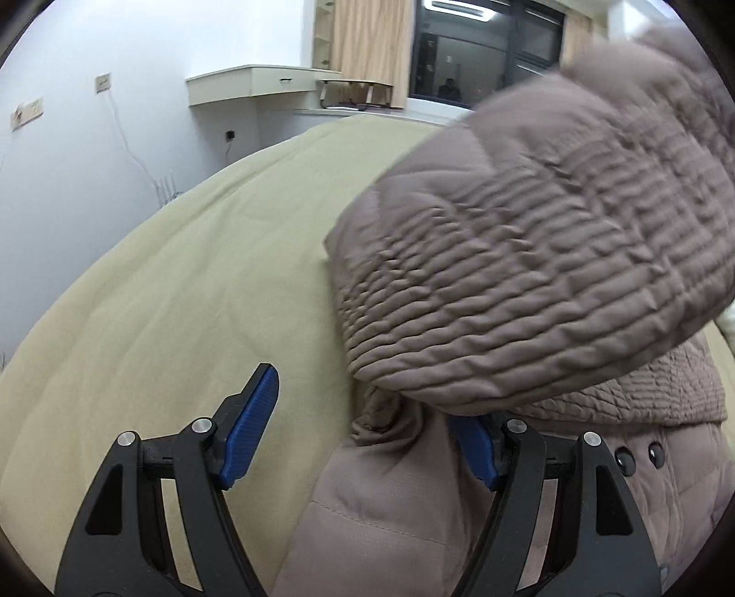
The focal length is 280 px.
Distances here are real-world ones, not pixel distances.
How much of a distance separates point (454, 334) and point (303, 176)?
0.353 meters

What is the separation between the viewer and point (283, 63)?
1389 mm

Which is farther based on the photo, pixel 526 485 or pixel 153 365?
pixel 153 365

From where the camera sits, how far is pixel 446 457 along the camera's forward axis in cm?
9.8

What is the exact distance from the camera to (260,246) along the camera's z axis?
19.8 cm

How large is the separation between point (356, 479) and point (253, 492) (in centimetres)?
4.2

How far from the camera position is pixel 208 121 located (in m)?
1.284

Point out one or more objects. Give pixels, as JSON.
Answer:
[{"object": "buttons", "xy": [626, 461]}]

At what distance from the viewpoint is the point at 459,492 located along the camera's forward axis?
89 millimetres

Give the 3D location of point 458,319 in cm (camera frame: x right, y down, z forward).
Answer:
(2.6, 0.5, 7.2)

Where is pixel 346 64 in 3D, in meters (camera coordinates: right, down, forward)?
(-0.138, -2.116, 1.874)

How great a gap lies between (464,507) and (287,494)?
70 millimetres

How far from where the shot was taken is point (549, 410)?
99 mm

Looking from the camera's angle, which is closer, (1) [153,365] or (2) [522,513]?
(2) [522,513]

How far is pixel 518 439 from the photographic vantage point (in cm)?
6.2

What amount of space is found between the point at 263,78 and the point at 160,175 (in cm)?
74.3

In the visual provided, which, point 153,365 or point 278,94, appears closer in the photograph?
point 153,365

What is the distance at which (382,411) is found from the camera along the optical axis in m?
0.107
